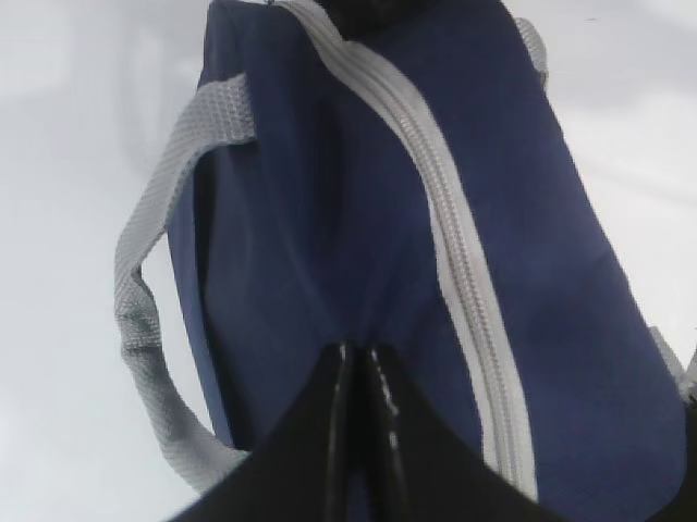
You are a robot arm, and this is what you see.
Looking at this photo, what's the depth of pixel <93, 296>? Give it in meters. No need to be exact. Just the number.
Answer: 0.36
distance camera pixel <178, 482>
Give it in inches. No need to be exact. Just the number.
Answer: 13
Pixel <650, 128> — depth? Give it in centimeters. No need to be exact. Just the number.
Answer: 40
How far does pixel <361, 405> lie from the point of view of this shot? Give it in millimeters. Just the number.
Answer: 105
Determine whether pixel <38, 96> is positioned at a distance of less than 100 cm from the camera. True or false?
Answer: true
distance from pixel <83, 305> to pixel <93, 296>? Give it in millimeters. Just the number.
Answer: 8
